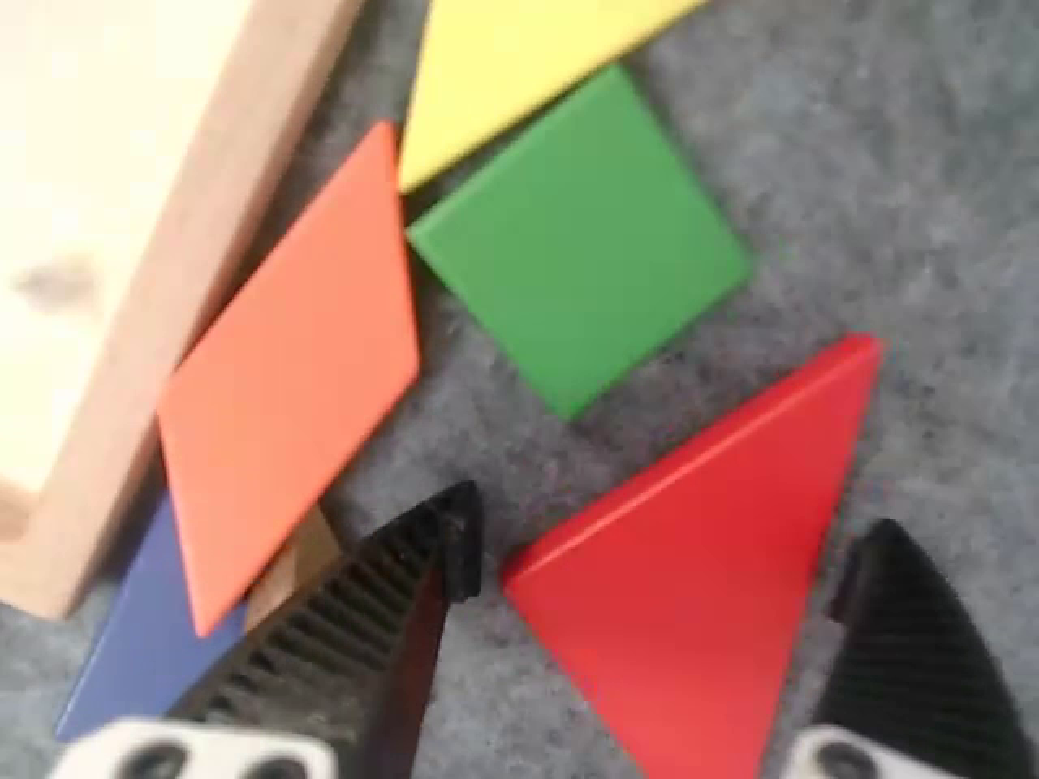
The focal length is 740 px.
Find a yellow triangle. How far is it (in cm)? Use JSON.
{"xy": [495, 57], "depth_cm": 9.5}
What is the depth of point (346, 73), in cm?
10.6
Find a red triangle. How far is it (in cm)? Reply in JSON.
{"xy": [666, 596], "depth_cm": 11.9}
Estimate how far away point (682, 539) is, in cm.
11.6
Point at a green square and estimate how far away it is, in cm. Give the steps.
Position in the image: (586, 244)
Opposite edges: (483, 325), (684, 165)
Size in the image = √((684 - 483)² + (325 - 165)²) = 257 px
Actual size ≈ 3.5 cm
Distance = focal length × actual size / size in the image = 740 × 3.5 / 257 = 10.1 cm
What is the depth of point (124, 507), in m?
0.115
